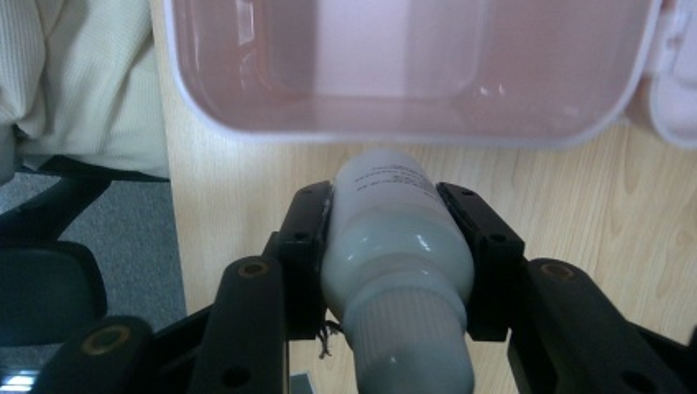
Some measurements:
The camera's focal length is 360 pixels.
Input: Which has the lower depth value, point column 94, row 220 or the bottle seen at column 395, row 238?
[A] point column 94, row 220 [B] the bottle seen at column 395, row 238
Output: [B]
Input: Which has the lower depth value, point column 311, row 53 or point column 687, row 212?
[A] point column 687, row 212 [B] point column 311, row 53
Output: [B]
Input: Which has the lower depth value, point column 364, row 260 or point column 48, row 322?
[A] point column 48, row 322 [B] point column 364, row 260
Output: [B]
